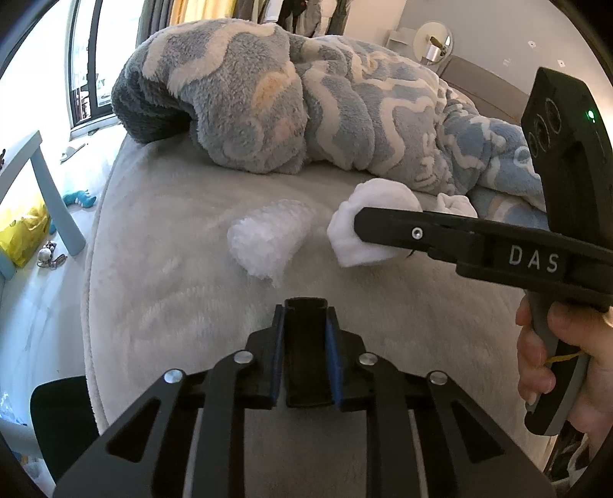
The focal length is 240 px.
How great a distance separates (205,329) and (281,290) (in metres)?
0.049

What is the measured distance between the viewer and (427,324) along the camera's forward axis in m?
0.141

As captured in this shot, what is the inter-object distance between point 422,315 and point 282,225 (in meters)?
0.113

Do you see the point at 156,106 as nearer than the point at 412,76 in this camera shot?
Yes

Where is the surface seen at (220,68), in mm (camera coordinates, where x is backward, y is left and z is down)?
(-118, 59, -129)

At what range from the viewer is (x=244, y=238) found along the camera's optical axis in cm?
11.7

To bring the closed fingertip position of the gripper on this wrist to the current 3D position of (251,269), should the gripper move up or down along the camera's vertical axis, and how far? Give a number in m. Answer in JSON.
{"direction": "up", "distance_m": 0.027}

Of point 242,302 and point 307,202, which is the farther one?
point 307,202

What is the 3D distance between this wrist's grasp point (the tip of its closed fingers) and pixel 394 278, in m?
0.079

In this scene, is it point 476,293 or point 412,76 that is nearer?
point 476,293

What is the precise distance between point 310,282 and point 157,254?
10.1 cm

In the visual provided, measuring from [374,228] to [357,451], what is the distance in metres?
0.111

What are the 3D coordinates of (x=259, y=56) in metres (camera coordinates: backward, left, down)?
(-0.127, 0.034, -0.148)

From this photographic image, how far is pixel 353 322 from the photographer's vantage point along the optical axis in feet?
0.428

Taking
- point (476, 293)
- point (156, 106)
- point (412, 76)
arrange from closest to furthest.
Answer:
point (156, 106), point (476, 293), point (412, 76)

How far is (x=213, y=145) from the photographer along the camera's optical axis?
17.3 centimetres

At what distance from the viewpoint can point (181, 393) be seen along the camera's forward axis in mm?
59

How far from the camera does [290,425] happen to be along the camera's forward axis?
0.277 feet

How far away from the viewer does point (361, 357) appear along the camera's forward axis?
0.078 m

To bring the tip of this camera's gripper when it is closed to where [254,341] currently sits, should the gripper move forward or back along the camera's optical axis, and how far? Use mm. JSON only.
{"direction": "back", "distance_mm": 36}

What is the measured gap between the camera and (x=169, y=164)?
196 mm

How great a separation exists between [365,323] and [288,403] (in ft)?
0.221

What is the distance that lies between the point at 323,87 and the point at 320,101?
0.018m

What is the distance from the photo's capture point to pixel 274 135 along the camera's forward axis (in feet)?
0.592

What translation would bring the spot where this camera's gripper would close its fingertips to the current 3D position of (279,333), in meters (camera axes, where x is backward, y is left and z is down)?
(0.036, 0.010, -0.002)

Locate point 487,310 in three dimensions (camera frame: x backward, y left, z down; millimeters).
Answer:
(-166, -172, 53)

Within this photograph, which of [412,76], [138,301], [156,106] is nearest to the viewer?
[138,301]
